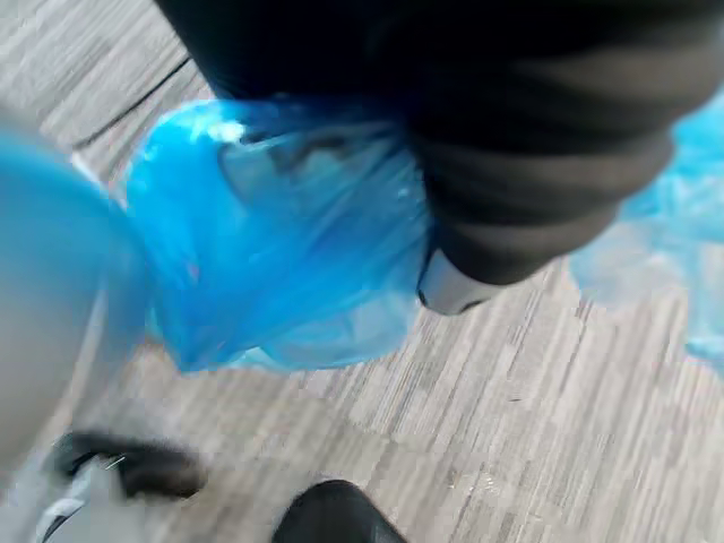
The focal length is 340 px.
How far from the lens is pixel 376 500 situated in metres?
0.65

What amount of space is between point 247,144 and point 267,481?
25.08 inches

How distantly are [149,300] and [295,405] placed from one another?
1.808 feet

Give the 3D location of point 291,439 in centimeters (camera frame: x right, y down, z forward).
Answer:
(-13.9, 27.2, 58.6)

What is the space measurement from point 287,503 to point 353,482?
120 millimetres

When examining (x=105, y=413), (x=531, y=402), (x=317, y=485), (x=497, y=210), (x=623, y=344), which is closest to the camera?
(x=497, y=210)

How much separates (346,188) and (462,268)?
0.099 feet

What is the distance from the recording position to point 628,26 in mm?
38

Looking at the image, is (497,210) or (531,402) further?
(531,402)

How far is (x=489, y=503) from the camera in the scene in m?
0.77

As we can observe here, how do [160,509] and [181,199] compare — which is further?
[160,509]

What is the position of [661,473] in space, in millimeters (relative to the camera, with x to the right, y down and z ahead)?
(942, 626, 1101)

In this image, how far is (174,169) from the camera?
0.07 meters

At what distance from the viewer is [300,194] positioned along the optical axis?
71mm

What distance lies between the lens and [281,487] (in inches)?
22.75

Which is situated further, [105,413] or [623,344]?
[623,344]

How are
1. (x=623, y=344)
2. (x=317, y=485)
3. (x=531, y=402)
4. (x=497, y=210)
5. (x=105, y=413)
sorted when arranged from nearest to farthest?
(x=497, y=210)
(x=105, y=413)
(x=317, y=485)
(x=531, y=402)
(x=623, y=344)

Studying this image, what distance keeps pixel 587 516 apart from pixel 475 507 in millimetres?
426

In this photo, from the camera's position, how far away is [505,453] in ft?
2.61

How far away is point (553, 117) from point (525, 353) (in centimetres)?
88.6

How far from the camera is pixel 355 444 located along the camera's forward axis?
24.89 inches

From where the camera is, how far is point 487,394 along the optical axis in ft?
2.54

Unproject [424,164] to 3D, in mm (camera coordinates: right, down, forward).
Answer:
(10, -22, 63)
